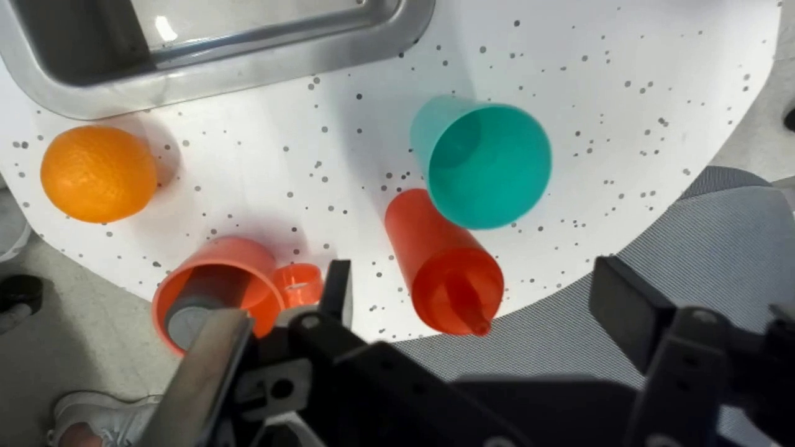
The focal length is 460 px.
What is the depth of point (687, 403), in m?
0.081
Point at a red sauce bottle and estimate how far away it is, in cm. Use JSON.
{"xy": [435, 261], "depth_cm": 16.2}
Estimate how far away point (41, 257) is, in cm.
79.5
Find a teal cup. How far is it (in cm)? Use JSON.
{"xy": [490, 167], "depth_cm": 18.7}
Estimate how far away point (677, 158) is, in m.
0.241
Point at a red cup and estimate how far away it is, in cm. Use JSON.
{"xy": [227, 248], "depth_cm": 21.5}
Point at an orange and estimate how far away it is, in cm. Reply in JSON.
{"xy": [98, 174], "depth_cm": 17.8}
